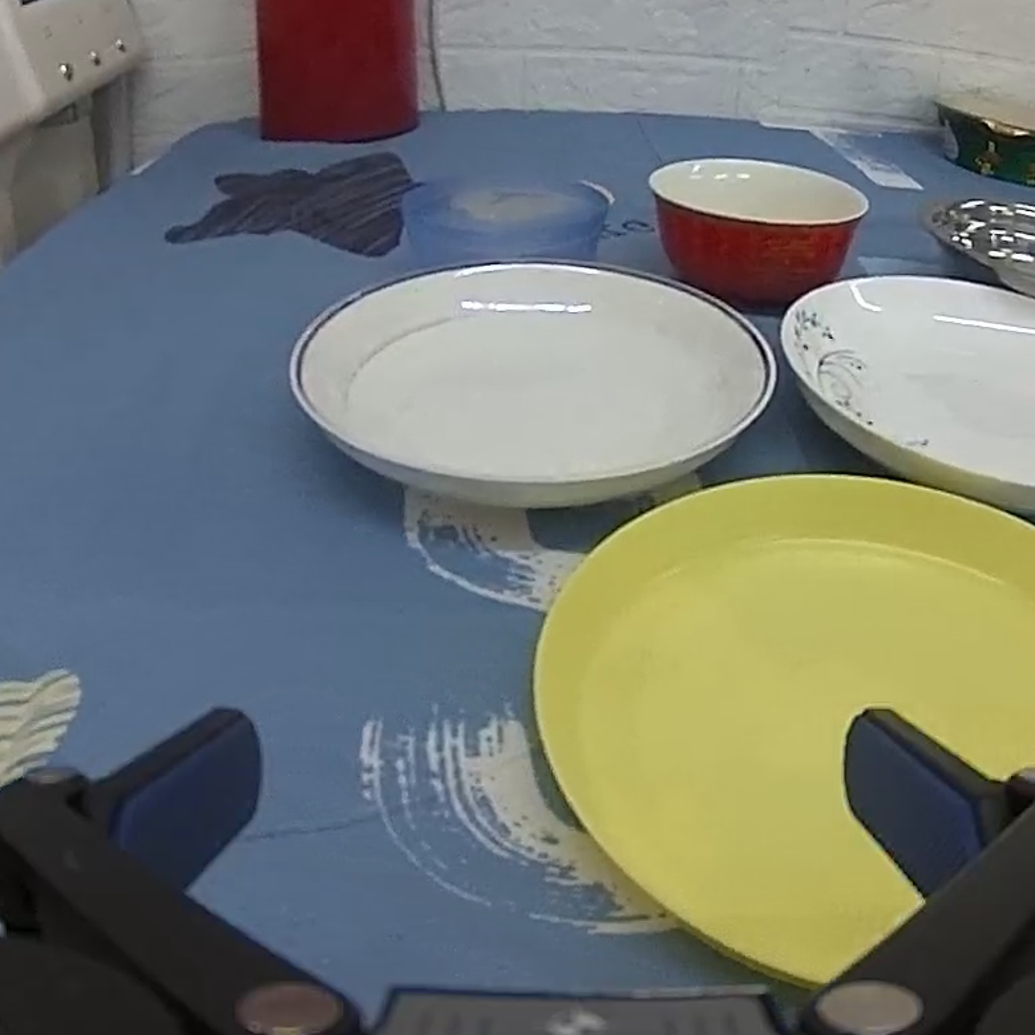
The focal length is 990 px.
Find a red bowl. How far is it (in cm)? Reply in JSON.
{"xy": [757, 225], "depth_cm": 42.9}
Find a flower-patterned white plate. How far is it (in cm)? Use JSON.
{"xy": [994, 388], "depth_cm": 40.6}
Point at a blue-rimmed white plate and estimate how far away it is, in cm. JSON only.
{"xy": [536, 381], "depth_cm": 38.7}
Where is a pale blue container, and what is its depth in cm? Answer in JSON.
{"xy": [505, 218], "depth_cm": 57.5}
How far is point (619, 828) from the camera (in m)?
0.216
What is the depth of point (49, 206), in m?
0.751
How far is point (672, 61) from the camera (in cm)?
84.0
